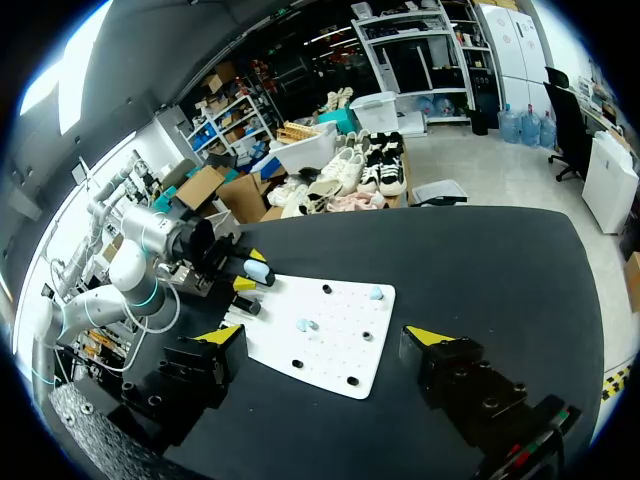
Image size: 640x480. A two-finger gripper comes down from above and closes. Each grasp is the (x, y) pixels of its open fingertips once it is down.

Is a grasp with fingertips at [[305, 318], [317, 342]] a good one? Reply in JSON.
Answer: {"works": true}

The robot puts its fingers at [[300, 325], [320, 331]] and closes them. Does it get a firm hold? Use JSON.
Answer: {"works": true}

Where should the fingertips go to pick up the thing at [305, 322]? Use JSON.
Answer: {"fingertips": [[293, 344], [328, 314]]}

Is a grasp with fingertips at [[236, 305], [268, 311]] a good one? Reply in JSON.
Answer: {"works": true}

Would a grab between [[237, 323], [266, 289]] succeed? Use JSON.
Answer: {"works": false, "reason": "blocked"}

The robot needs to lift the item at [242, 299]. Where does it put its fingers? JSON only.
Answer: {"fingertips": [[233, 309], [271, 305]]}

